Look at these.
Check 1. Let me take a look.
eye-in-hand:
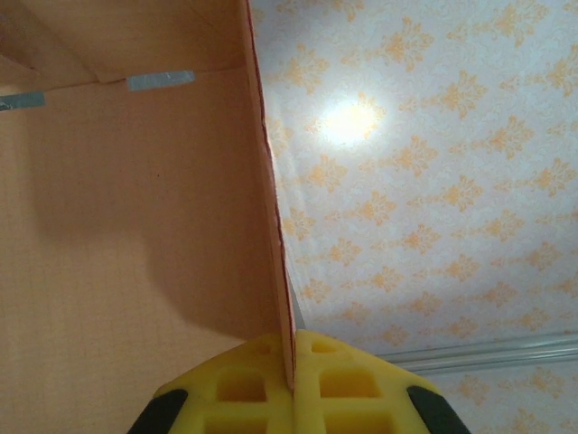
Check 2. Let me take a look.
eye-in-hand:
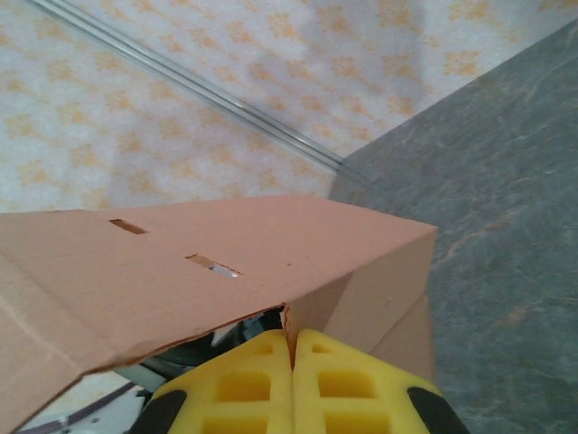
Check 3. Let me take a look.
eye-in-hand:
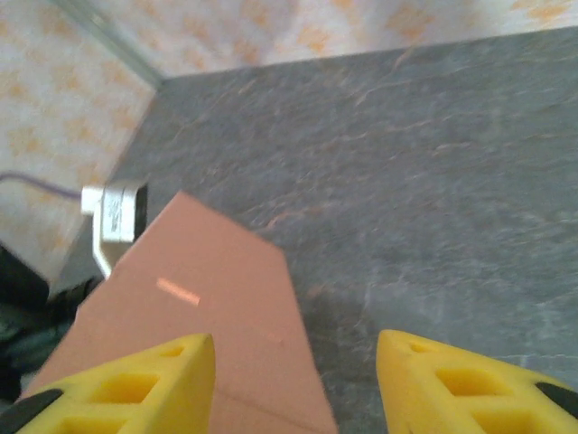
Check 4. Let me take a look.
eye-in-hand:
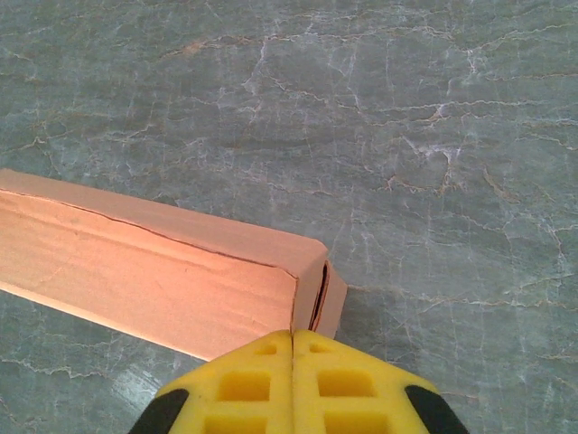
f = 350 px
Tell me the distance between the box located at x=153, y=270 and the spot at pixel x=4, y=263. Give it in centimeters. 6.9 centimeters
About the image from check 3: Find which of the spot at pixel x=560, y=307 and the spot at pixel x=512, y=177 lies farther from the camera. the spot at pixel x=512, y=177
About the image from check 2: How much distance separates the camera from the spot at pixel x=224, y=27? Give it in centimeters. 62.9 centimeters
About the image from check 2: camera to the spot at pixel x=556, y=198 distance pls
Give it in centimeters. 31.5 centimeters
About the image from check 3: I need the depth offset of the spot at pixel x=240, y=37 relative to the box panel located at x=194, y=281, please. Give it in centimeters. 39.8 centimeters
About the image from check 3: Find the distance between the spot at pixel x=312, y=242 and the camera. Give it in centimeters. 41.4 centimeters
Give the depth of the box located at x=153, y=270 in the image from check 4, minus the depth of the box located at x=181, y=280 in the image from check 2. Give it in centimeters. 3.1 centimeters
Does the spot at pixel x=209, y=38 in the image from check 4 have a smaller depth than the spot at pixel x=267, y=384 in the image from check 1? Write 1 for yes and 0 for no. 0
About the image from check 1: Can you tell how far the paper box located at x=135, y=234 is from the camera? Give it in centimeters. 10.2 centimeters
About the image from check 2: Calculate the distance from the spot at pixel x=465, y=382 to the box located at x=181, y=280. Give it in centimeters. 32.5 centimeters
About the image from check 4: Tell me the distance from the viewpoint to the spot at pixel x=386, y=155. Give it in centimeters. 22.5 centimeters
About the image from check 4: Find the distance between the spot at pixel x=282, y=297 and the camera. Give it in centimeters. 10.0 centimeters
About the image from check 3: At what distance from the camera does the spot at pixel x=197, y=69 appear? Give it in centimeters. 71.9 centimeters
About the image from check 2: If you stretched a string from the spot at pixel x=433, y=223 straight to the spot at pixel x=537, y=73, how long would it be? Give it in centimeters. 21.0 centimeters
